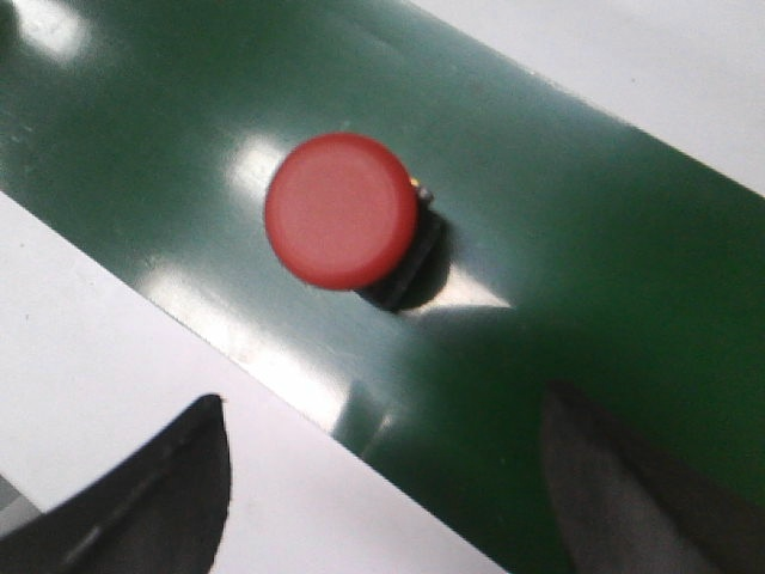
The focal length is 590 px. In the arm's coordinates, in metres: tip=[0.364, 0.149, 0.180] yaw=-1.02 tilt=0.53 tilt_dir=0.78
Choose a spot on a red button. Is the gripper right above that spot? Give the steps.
Red button: pixel (341, 202)
Spot straight below the gripper: (427, 404)
Error right in the picture ~ -0.013 m
Error up in the picture ~ 0.053 m
Picture right, in the arm's axes = (cos(yaw), sin(yaw)) = (cos(-1.02), sin(-1.02)) = (0.523, -0.852)
Picture up, in the arm's axes = (-sin(yaw), cos(yaw)) = (0.852, 0.523)
Move = error right * picture right + error up * picture up = -0.013 * (0.523, -0.852) + 0.053 * (0.852, 0.523) = (0.038, 0.039) m
Target = tip + move = (0.364, 0.149) + (0.038, 0.039) = (0.402, 0.188) m
Length of the move = sqrt(0.038**2 + 0.039**2) = 0.054 m
Lined up (within 0.02 m)? 0.054 >= 0.02, so no
